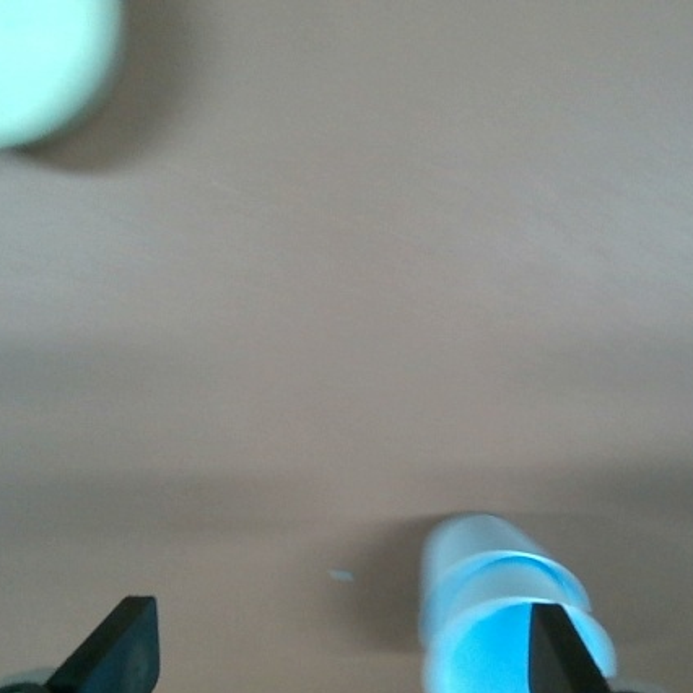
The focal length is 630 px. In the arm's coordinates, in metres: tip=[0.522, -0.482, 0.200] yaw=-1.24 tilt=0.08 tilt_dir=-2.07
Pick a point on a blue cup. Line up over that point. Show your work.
Blue cup: pixel (485, 573)
Going straight down, the gripper lands at: (348, 453)
Offset right in the picture ≈ 0.063 m
Offset up in the picture ≈ -0.039 m
Picture right, in the arm's axes = (cos(yaw), sin(yaw)) = (cos(-1.24), sin(-1.24)) = (0.325, -0.946)
Picture up, in the arm's axes = (-sin(yaw), cos(yaw)) = (0.946, 0.325)
Move = offset right × picture right + offset up × picture up = 0.063 × (0.325, -0.946) + (-0.039) × (0.946, 0.325) = (-0.016, -0.072) m
Target = tip + move = (0.522, -0.482) + (-0.016, -0.072) = (0.506, -0.554) m
Distance to move = √((-0.016)² + (-0.072)²) = 0.074 m
Lined up before the move (within 0.02 m)? 0.074 ≥ 0.02, so no
